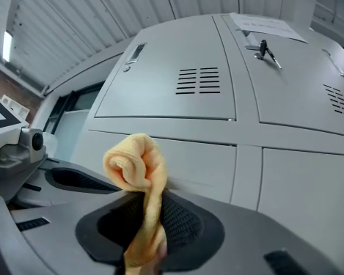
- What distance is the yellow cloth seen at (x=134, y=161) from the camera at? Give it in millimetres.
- 90 mm
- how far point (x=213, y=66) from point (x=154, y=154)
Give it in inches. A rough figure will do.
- 7 in
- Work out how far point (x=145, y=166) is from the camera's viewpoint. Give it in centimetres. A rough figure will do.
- 10 cm
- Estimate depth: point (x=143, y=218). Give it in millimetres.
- 95 mm
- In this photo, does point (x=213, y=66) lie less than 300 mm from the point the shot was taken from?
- Yes
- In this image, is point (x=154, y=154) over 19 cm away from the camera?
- No
